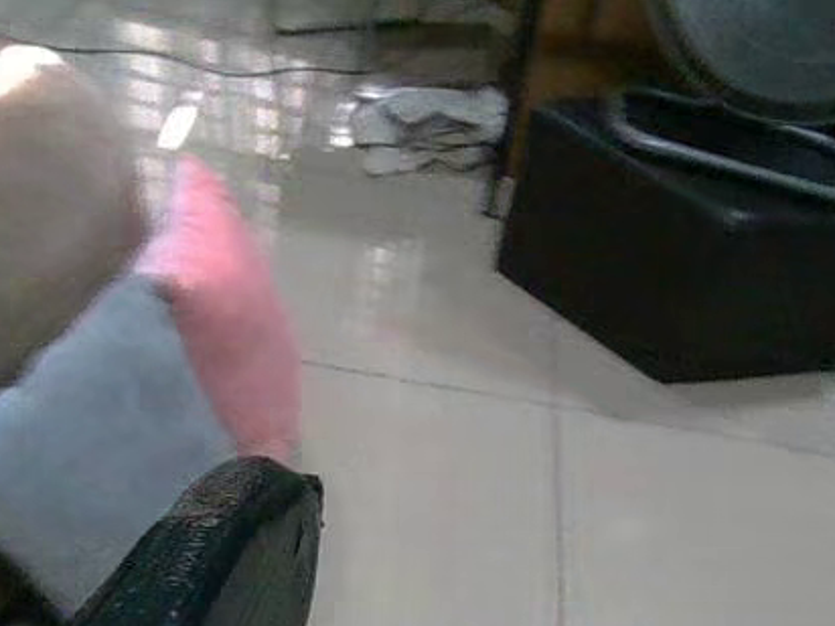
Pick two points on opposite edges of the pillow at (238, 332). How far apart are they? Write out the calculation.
Real span ≈ 28.6 cm
Endpoints: (170, 205), (297, 442)
Span in the image = √((297 - 170)² + (442 - 205)²) = 269 px
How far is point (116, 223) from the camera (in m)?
0.78
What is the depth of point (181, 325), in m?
0.73
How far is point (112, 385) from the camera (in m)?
0.64
